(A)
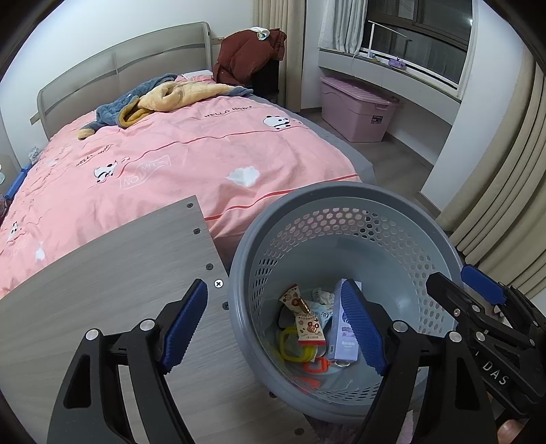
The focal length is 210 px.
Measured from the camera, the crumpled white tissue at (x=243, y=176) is 16.5 inches away.
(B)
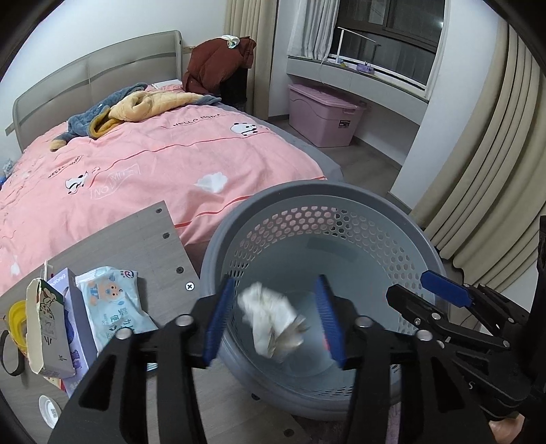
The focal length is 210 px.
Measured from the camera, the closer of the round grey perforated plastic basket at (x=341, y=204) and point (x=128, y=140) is the round grey perforated plastic basket at (x=341, y=204).
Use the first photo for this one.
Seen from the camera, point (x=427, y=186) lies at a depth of 42.9 inches.
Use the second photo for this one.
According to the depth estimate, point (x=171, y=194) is 14.2 inches from the camera.
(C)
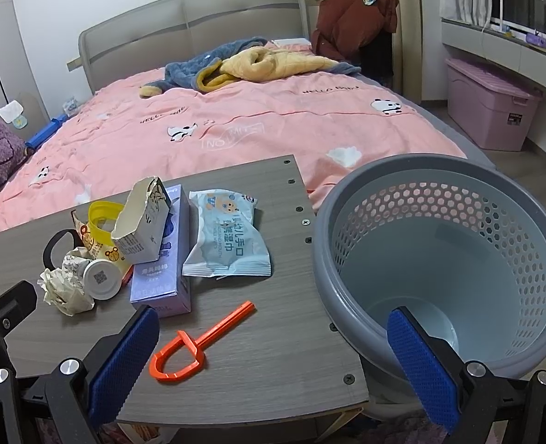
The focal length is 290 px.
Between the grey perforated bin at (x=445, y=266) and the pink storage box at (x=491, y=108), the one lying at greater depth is the pink storage box.
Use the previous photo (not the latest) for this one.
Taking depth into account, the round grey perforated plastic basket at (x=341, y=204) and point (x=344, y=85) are 64.9 inches apart.
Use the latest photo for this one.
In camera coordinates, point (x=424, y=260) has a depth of 14.9 inches.
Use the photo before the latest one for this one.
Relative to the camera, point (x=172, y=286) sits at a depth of 7.1 inches.
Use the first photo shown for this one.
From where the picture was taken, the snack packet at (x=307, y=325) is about 13.0 inches away.
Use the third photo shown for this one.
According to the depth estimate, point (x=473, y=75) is 49.6 inches from the camera.
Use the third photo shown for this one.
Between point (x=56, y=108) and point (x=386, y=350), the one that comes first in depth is point (x=386, y=350).
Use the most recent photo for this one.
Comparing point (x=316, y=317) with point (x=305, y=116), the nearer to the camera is point (x=316, y=317).
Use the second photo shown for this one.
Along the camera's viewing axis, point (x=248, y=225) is 9.3 inches out.
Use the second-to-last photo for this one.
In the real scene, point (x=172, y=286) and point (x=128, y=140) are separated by 20.5 inches, point to point.
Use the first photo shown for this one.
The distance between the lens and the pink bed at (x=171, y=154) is 16.4 inches.
